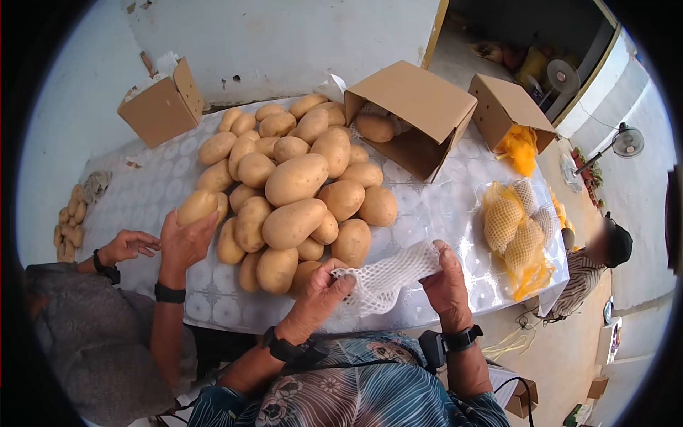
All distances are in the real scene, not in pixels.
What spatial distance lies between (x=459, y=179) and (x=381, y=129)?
252 mm

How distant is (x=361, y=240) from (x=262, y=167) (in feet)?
0.792

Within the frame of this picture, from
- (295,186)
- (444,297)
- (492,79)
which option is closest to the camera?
(444,297)

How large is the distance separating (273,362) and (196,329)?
359 millimetres

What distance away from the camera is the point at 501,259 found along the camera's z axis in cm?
45.1

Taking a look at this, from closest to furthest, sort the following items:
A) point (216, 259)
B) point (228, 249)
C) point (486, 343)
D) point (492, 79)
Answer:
1. point (228, 249)
2. point (216, 259)
3. point (492, 79)
4. point (486, 343)

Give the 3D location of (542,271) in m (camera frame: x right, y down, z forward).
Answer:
(0.554, 0.148, 0.429)

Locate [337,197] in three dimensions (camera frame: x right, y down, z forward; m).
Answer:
(-0.023, -0.043, 0.411)

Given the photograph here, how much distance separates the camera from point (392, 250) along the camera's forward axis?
1.531 ft

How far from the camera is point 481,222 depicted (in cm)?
48.6

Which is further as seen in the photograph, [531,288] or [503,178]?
[503,178]

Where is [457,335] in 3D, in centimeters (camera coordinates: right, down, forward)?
(17.5, 18.7, 28.7)

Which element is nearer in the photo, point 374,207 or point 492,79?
point 374,207

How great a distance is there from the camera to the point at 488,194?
504 mm

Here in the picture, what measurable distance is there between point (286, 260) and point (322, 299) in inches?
4.40

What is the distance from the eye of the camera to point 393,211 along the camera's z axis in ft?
1.450

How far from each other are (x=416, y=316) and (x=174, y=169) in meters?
0.814

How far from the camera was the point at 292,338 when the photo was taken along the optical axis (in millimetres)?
270

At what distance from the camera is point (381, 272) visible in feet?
1.050

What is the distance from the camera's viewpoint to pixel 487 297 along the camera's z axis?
421 mm

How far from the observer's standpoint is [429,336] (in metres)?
0.302

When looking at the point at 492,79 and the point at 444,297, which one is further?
the point at 492,79

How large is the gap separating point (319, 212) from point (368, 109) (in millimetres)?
351
